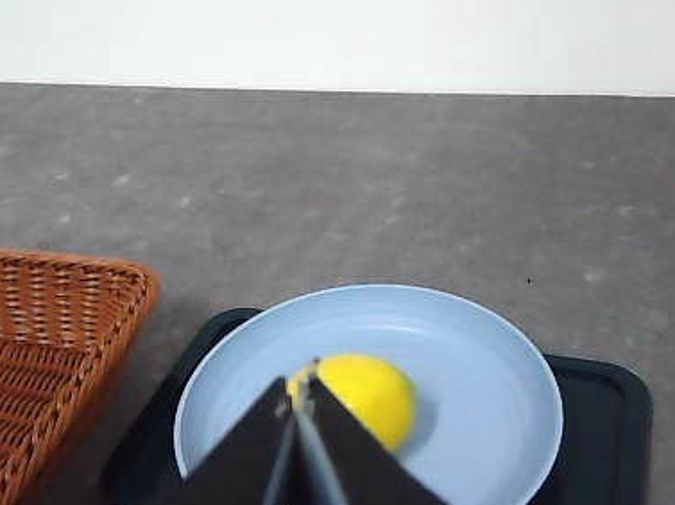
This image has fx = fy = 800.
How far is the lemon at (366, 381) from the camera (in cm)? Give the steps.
True size ≈ 5.1 cm
Edge pixels: (337, 352), (411, 426)
Size in the image = sqrt((411 - 337)^2 + (426 - 352)^2) = 105 px
Depth = focal length * true size / size in the image = 800 * 5.1 / 105 = 38.9 cm
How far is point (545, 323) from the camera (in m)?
0.498
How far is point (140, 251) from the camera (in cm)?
62.6
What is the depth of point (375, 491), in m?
0.091
